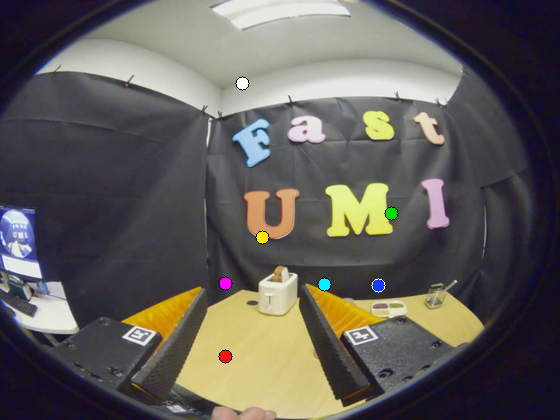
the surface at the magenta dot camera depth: 1.113 m.
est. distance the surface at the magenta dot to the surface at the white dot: 1.991 m.
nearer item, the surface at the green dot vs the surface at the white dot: The surface at the green dot.
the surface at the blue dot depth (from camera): 0.884 m.
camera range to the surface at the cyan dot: 0.962 m.
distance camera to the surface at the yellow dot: 1.096 m.
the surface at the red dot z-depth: 0.373 m.
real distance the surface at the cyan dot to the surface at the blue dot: 0.320 m.
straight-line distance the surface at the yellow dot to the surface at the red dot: 0.784 m.
